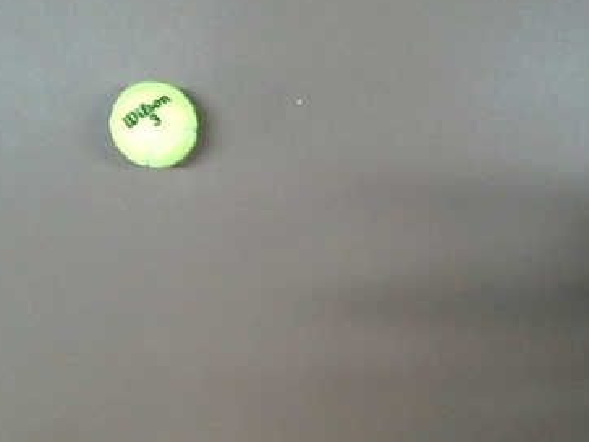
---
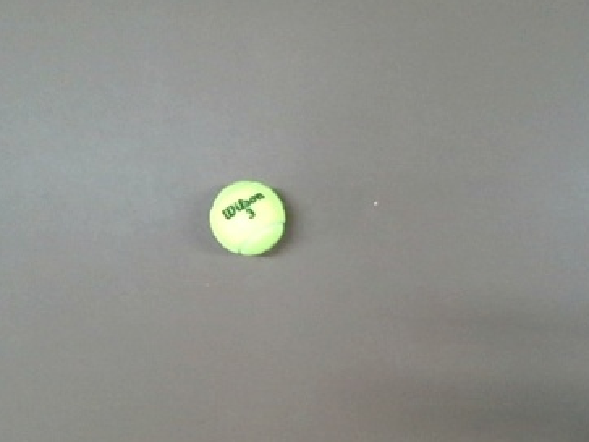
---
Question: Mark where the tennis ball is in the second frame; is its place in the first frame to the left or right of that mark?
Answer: left

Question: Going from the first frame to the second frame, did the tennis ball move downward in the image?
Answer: yes

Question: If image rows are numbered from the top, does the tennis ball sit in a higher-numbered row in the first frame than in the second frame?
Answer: no

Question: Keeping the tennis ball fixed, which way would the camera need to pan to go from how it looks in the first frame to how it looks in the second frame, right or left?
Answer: left

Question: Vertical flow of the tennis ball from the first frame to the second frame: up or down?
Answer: down

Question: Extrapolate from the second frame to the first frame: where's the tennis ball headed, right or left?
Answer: left

